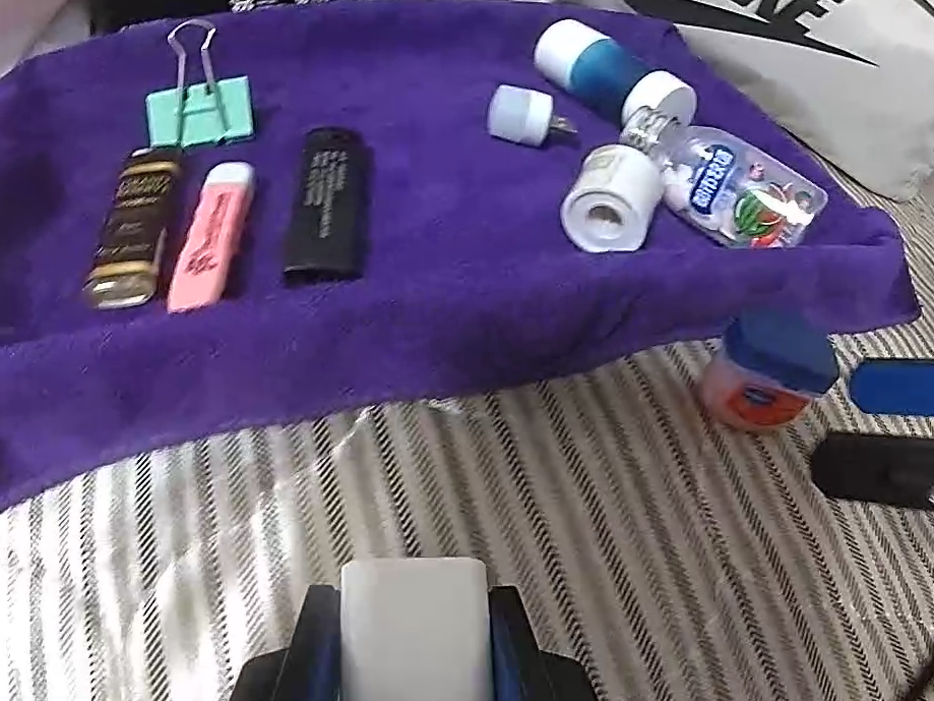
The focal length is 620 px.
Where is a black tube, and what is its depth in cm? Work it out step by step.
Pixel: (327, 205)
Endpoints: (292, 205), (367, 208)
Size in the image = sqrt((367 - 292)^2 + (208 - 205)^2) = 75 px
True size ≈ 2.4 cm
Depth = focal length * true size / size in the image = 620 * 2.4 / 75 = 19.8 cm
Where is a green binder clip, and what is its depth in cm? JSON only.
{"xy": [200, 108], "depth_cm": 21.1}
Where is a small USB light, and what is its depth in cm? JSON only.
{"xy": [523, 113], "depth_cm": 21.6}
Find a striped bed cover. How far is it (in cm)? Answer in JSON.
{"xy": [523, 513], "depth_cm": 15.1}
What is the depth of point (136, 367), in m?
0.13
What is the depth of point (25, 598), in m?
0.13
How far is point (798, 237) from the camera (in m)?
0.18
